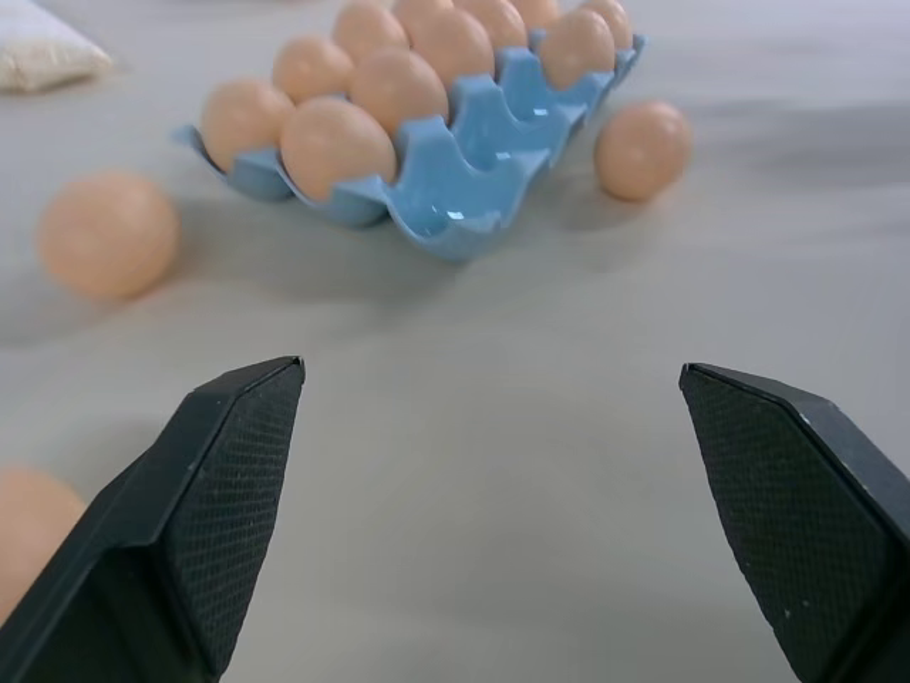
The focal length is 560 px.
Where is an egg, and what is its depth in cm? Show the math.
Position in the image: (108, 231)
Endpoints: (108, 172), (108, 299)
Span in pixels = 299 - 172 = 127 px
Physical span ≈ 4.2 cm
Depth = focal length × physical span / span in pixels = 560 × 4.2 / 127 = 18.5 cm
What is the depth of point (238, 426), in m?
0.073
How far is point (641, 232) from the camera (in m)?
0.226
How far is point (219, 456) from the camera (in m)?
0.067
